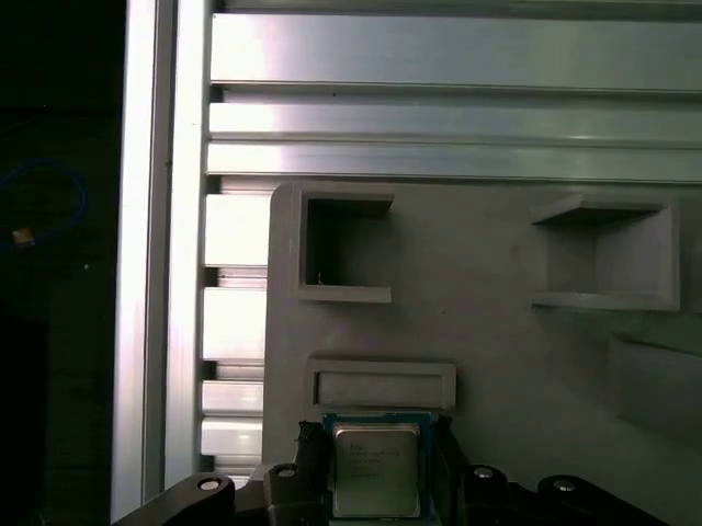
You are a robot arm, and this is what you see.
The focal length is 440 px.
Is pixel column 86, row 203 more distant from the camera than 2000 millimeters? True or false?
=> false
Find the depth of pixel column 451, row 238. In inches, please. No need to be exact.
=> 7 inches
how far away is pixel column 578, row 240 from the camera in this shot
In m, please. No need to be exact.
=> 0.18 meters
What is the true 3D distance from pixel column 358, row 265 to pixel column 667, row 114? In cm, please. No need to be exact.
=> 15 centimeters
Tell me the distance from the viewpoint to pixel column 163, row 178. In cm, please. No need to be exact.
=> 19 centimeters
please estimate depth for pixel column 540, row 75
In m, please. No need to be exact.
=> 0.19 meters
